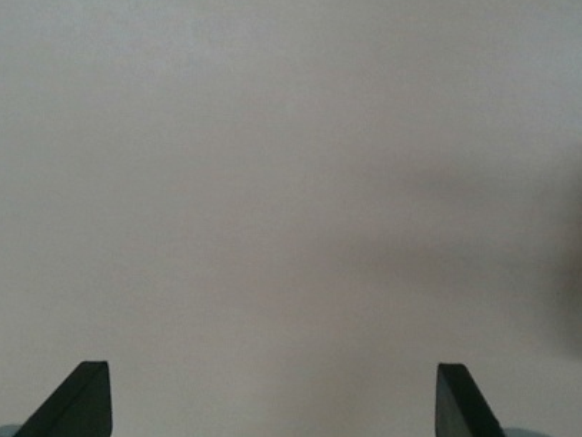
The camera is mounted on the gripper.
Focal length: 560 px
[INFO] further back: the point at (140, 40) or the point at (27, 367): The point at (27, 367)
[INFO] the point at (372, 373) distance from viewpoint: 68 cm
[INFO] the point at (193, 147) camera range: 63 cm
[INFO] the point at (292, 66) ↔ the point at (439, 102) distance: 17 cm
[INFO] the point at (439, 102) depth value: 61 cm
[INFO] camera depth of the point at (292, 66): 60 cm
